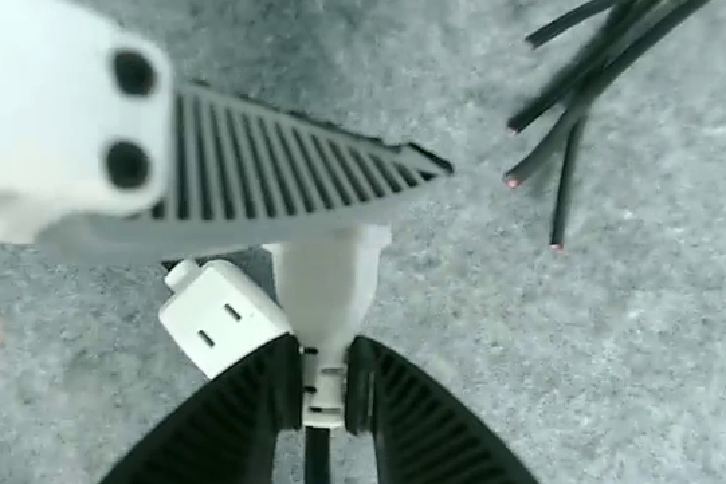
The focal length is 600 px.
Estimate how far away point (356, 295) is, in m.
0.127
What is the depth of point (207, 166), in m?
0.089
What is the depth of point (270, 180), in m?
0.095
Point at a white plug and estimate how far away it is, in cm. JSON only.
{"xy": [219, 317], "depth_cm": 19.6}
